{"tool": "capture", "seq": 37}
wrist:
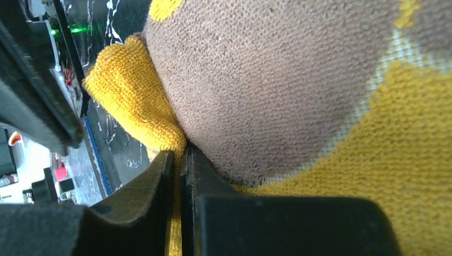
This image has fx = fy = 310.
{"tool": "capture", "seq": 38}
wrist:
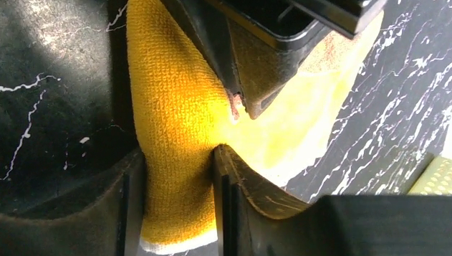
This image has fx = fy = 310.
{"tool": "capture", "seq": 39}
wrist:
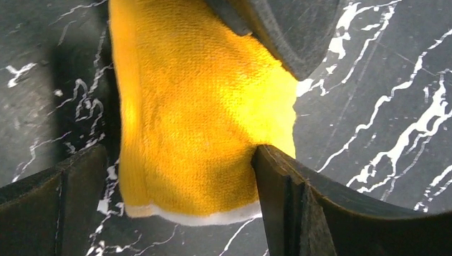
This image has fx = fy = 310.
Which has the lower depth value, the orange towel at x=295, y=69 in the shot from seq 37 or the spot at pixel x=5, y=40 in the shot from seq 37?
The orange towel at x=295, y=69 in the shot from seq 37.

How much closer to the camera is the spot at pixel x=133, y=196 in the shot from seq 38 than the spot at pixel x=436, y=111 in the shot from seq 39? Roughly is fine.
13 centimeters.

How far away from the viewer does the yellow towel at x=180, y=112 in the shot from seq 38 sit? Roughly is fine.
Around 13 centimeters.

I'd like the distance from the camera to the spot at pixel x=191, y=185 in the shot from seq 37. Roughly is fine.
Around 10 centimeters.

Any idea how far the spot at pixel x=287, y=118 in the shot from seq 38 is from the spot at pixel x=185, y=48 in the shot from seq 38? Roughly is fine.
Around 10 centimeters.

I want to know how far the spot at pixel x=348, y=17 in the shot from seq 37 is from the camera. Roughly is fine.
Around 7 centimeters.

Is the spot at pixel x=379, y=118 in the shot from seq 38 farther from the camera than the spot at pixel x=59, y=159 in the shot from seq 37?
No.

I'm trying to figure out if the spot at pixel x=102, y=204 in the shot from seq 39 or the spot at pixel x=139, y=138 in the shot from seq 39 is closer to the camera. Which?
The spot at pixel x=139, y=138 in the shot from seq 39.

